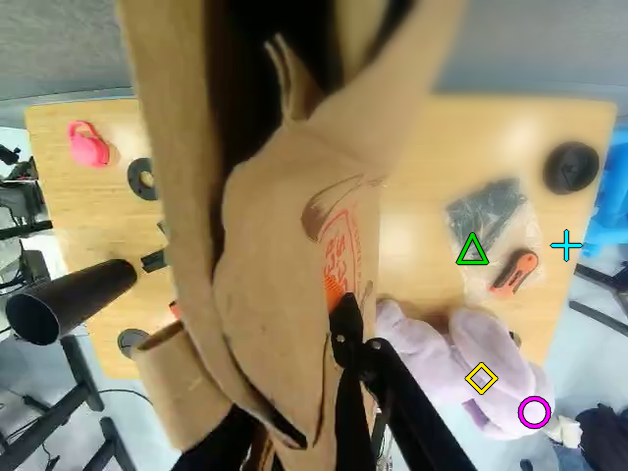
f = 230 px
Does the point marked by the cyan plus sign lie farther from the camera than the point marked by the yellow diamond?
Yes
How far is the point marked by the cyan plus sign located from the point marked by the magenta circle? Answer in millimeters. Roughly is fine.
Around 320 mm
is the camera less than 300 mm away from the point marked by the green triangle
No
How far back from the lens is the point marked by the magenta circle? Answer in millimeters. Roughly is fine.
Around 336 mm
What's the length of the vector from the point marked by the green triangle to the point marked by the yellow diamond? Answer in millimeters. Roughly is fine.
Around 226 mm
